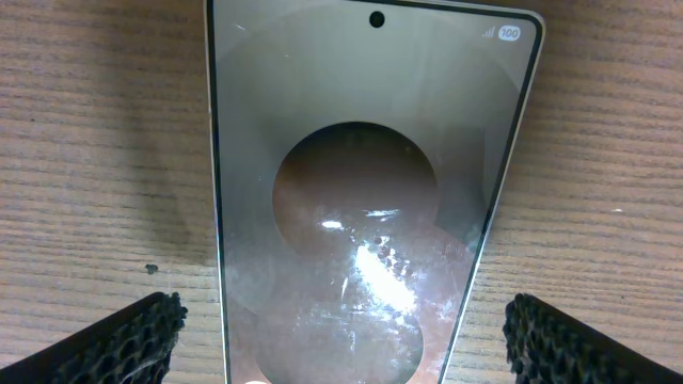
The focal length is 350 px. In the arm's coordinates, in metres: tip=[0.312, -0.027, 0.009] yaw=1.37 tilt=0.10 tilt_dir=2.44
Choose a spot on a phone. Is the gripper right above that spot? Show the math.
Phone: pixel (370, 90)
Going straight down, the gripper lands at: (338, 280)
Gap right in the image ≈ 0.008 m
Gap up in the image ≈ 0.058 m
Image right, in the arm's axes = (cos(yaw), sin(yaw)) = (cos(1.37), sin(1.37)) = (0.199, 0.980)
Image up, in the arm's axes = (-sin(yaw), cos(yaw)) = (-0.980, 0.199)
Move = gap right · image right + gap up · image up = 0.008 · (0.199, 0.980) + 0.058 · (-0.980, 0.199) = (-0.055, 0.019) m
Goal = tip + move = (0.312, -0.027) + (-0.055, 0.019) = (0.257, -0.008) m
Distance to move = √((-0.055)² + 0.019²) = 0.058 m
Lined up (within 0.02 m)? 0.058 ≥ 0.02, so no
